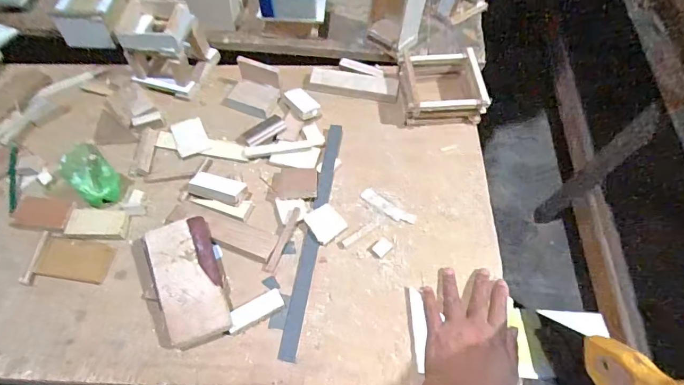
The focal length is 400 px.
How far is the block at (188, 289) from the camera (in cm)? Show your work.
Edges: (172, 222), (205, 341)
Physical span ~ 15.0 cm
Span in pixels = sqrt((205 - 172)**2 + (341 - 222)**2) = 123 px
Distance = focal length * physical span / span in pixels = 400 * 15.0 / 123 = 48.8 cm
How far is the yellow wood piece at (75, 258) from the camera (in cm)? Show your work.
Edges: (40, 254), (110, 265)
Physical span ~ 9.4 cm
Span in pixels = sqrt((110 - 40)**2 + (265 - 254)**2) = 71 px
Distance = focal length * physical span / span in pixels = 400 * 9.4 / 71 = 53.0 cm
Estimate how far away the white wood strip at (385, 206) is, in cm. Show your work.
Edges: (362, 191), (414, 223)
Physical span ~ 8.4 cm
Span in pixels = sqrt((414 - 362)**2 + (223 - 191)**2) = 61 px
Distance = focal length * physical span / span in pixels = 400 * 8.4 / 61 = 55.1 cm
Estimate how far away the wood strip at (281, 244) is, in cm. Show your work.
Edges: (298, 207), (267, 272)
Physical span ~ 9.5 cm
Span in pixels = sqrt((298 - 267)**2 + (272 - 207)**2) = 72 px
Distance = focal length * physical span / span in pixels = 400 * 9.5 / 72 = 52.8 cm
